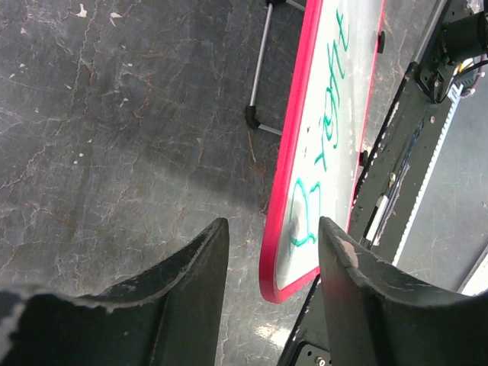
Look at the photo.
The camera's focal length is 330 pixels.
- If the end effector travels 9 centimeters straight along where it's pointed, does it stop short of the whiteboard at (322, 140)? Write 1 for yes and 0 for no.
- 0
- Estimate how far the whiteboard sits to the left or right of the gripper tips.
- right 2.7 centimeters
